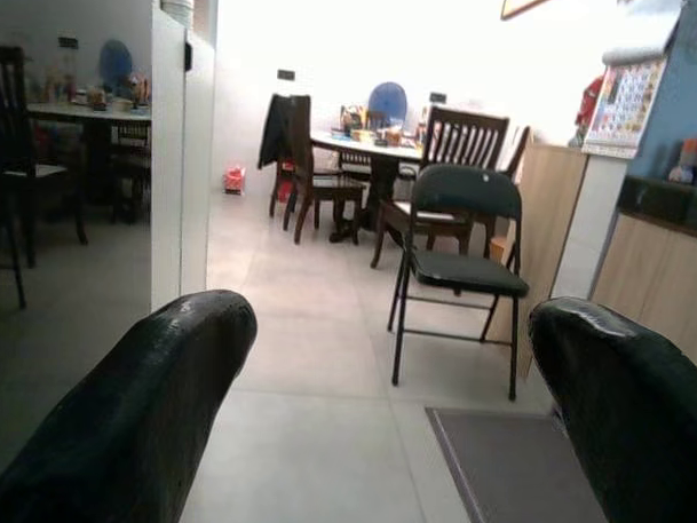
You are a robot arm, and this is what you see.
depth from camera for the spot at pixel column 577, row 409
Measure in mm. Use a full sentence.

From where the picture was taken, the spot at pixel column 577, row 409 is about 85 millimeters away.

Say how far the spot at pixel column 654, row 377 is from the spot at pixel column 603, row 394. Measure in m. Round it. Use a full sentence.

The real-world distance between the spot at pixel column 654, row 377 and the spot at pixel column 603, row 394 is approximately 0.01 meters.

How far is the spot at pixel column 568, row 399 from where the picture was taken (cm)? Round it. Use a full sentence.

Seen from the camera, the spot at pixel column 568, row 399 lies at a depth of 9 centimeters.

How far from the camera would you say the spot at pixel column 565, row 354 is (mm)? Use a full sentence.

The range from the camera to the spot at pixel column 565, row 354 is 89 millimeters.

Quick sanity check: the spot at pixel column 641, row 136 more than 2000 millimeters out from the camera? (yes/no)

No.

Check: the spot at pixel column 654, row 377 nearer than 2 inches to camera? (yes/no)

No.

